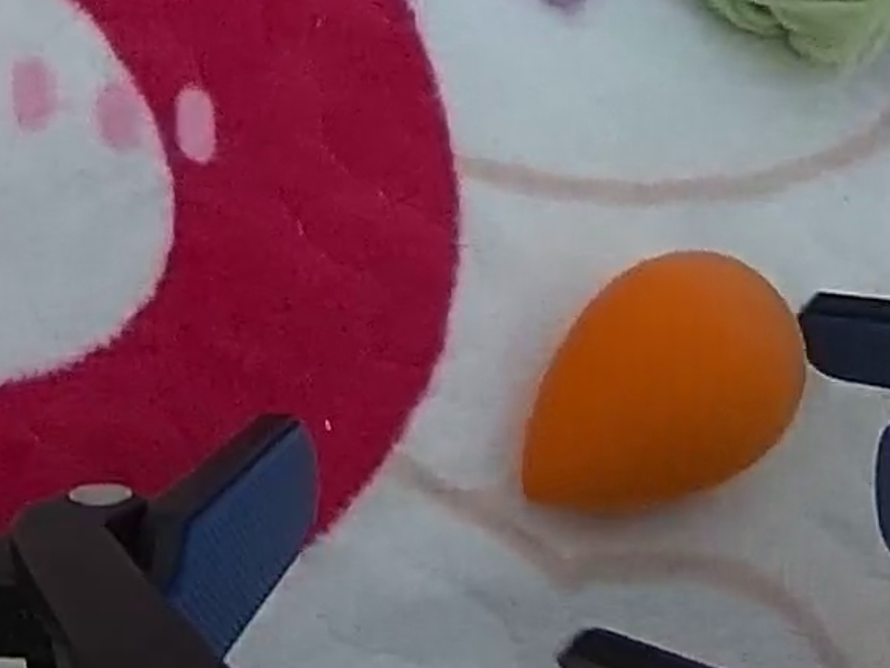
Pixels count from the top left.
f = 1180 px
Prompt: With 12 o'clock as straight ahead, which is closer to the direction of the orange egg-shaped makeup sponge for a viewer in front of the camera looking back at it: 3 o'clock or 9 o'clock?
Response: 9 o'clock

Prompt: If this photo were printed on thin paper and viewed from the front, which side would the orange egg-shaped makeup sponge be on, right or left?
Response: right

